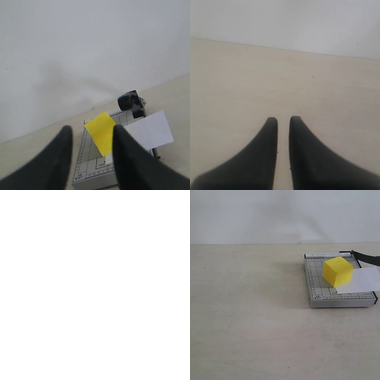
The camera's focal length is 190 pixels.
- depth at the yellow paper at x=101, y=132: 42.3cm
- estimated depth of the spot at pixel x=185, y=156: 38.8cm
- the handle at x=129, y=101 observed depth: 26.2cm
